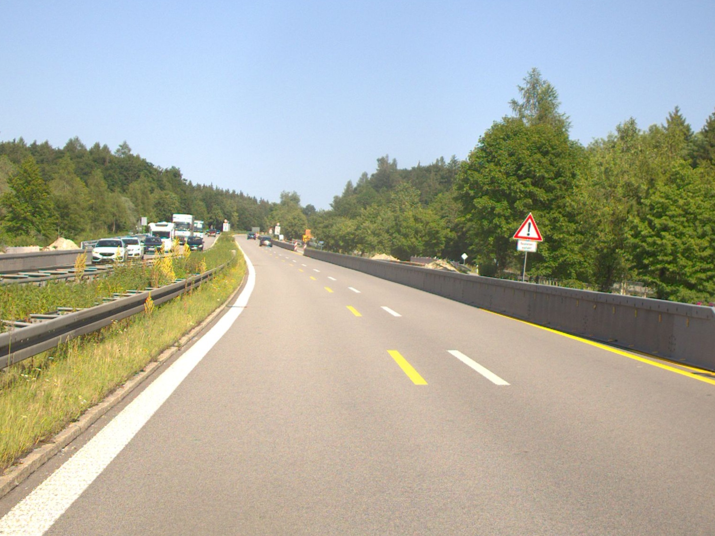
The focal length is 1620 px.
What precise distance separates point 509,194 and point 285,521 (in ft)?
231

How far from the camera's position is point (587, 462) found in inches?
455

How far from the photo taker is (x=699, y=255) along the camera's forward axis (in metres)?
49.7

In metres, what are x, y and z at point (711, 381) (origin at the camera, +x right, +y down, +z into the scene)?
(4.05, 1.29, 18.58)

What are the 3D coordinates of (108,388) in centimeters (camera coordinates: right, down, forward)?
(-229, 110, 1486)

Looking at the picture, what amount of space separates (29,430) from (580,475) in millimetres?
3713

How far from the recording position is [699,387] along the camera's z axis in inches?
698

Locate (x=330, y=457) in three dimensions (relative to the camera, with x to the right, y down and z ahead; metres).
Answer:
(-0.20, 1.38, 11.81)

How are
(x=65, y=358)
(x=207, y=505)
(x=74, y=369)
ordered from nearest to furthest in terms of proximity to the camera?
1. (x=207, y=505)
2. (x=74, y=369)
3. (x=65, y=358)

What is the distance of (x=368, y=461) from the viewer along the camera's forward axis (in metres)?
11.6

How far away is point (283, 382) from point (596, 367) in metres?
4.44

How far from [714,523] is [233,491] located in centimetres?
297

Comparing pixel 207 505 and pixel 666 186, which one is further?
pixel 666 186

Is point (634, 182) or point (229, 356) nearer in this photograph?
point (229, 356)

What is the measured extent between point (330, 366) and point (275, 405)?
4.84m

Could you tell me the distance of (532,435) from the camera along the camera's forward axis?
1322cm

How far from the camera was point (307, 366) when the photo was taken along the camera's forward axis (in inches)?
801

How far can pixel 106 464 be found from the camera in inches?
447

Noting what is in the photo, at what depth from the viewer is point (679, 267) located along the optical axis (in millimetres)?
53382

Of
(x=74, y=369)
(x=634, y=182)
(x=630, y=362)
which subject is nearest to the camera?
(x=74, y=369)

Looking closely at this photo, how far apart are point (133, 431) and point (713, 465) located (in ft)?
15.7

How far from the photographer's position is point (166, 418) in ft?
47.4

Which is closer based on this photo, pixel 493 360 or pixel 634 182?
pixel 493 360
